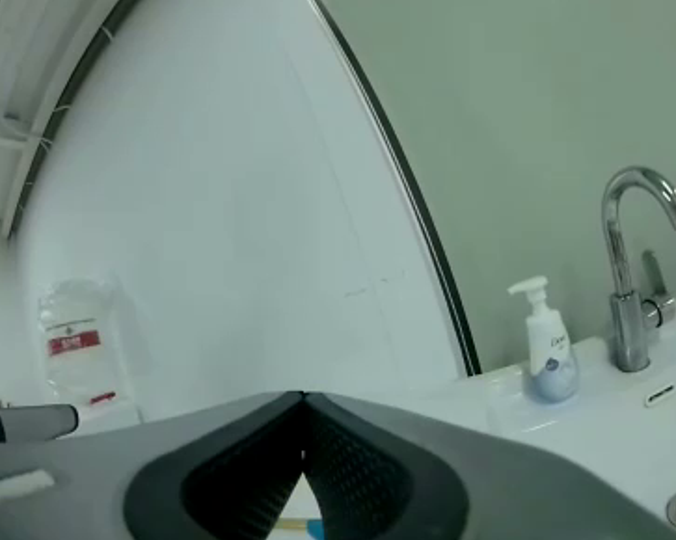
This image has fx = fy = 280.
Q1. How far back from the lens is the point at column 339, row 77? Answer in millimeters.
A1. about 481 mm

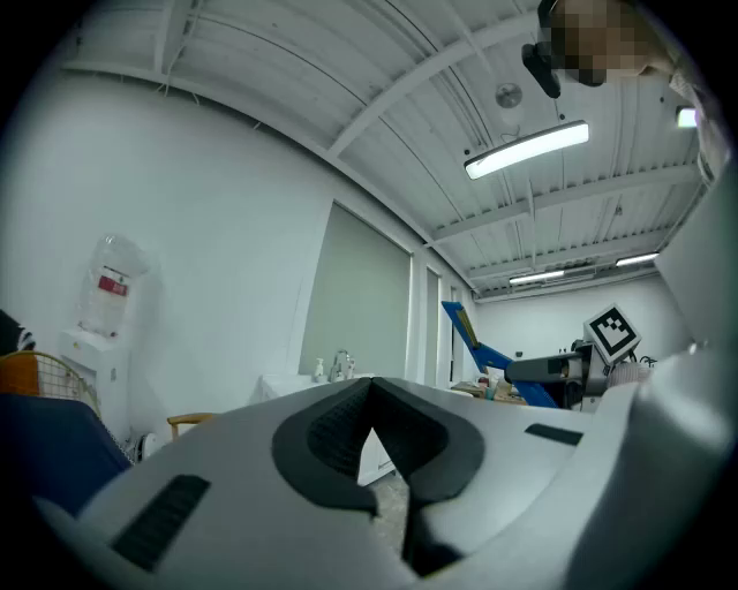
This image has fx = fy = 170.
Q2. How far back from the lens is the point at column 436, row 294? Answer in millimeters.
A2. about 2903 mm

